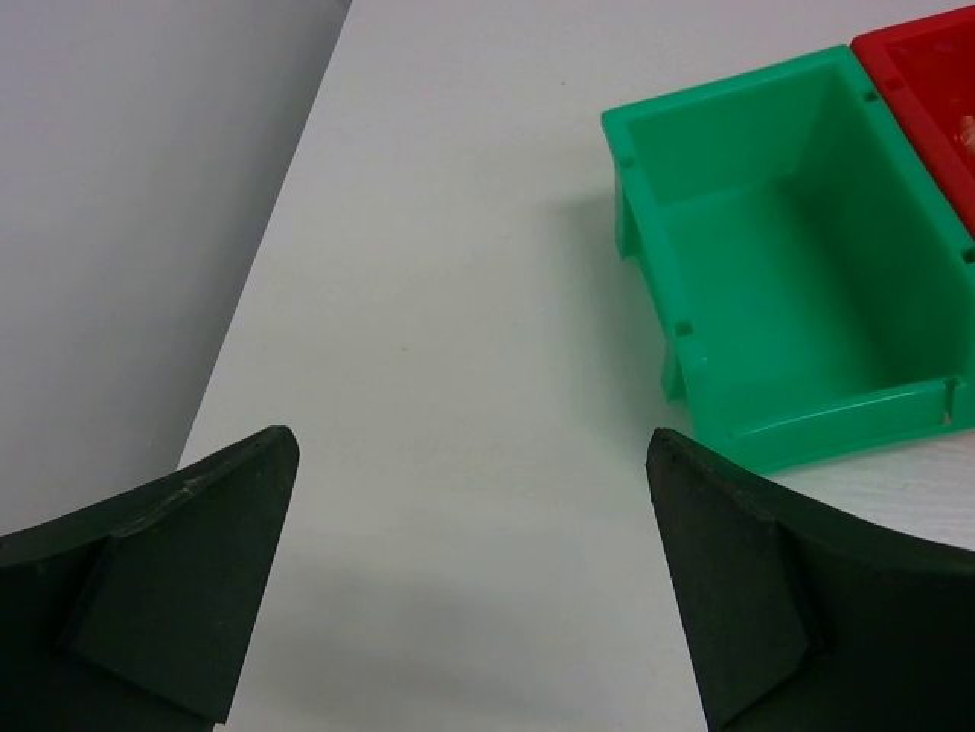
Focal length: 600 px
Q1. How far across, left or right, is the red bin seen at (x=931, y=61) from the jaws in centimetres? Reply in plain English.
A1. About 21.5 cm to the right, I think.

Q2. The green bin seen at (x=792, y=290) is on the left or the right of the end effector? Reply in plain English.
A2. That's right.

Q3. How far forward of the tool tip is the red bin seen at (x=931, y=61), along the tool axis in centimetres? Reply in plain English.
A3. 21.0 cm forward.

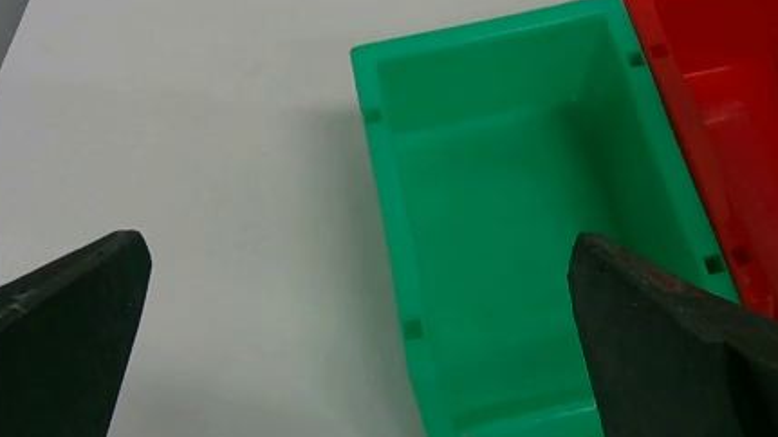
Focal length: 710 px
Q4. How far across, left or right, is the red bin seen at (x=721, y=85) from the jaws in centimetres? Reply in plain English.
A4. About 17.9 cm to the right, I think.

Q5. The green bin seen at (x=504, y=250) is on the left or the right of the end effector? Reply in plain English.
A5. That's right.

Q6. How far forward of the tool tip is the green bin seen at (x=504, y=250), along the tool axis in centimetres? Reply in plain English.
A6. 10.3 cm forward.

